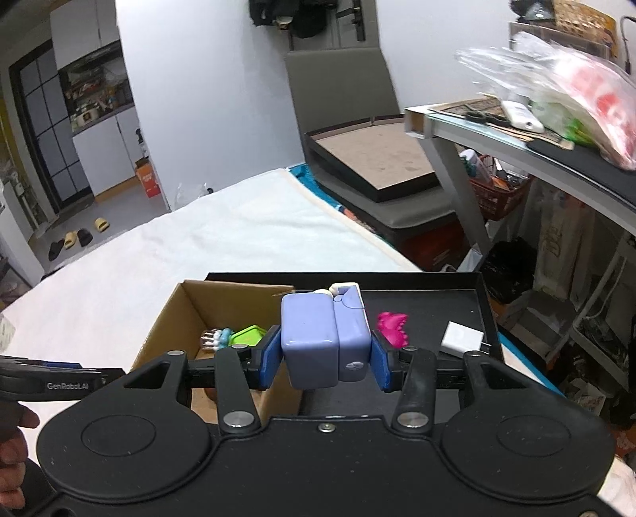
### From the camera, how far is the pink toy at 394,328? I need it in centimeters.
31.6 centimeters

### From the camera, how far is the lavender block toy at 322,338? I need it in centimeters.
11.4 centimeters

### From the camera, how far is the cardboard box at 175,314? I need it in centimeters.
29.9 centimeters

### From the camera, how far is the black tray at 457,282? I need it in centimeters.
36.5 centimeters

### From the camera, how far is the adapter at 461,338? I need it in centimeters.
29.8 centimeters

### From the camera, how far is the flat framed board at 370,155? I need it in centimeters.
72.5 centimeters

